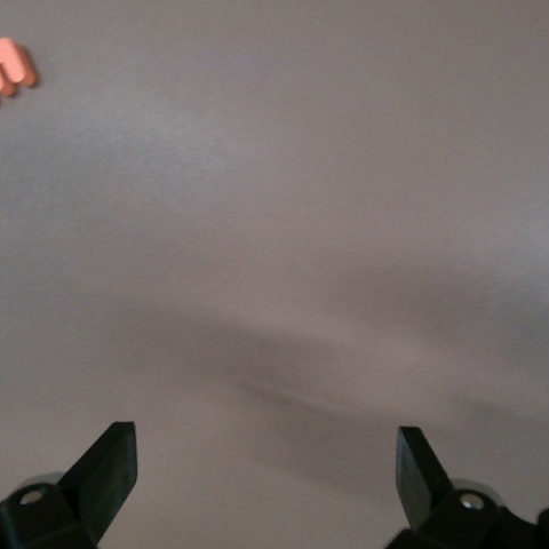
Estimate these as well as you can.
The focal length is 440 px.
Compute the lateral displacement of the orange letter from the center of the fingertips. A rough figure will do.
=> left: 13 centimetres
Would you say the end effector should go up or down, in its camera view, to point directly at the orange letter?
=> up
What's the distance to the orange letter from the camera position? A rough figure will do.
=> about 21 centimetres
